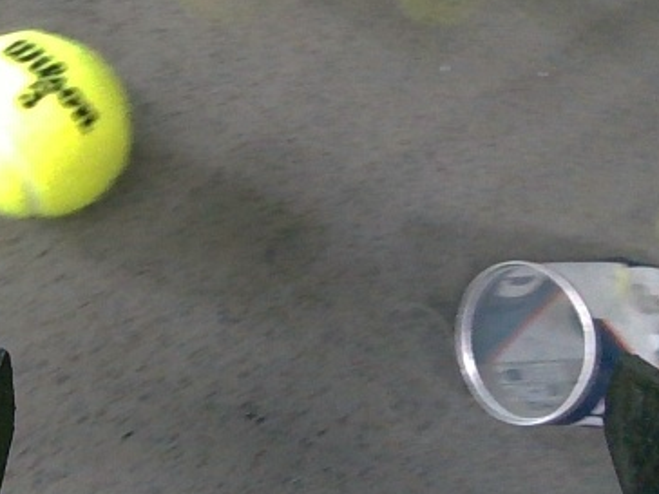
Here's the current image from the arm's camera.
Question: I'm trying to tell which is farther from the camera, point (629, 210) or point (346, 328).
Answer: Probably point (629, 210).

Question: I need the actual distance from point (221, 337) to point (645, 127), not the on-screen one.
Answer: 40.6 centimeters or so.

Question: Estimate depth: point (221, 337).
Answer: I'd say 30.5 centimeters.

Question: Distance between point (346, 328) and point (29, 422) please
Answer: Just about 15.0 centimeters.

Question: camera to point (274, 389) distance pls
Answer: It's roughly 31.2 centimeters from the lens.

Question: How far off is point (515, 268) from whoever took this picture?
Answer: Estimated at 38.9 centimeters.

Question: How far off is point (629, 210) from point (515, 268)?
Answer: About 16.8 centimeters apart.

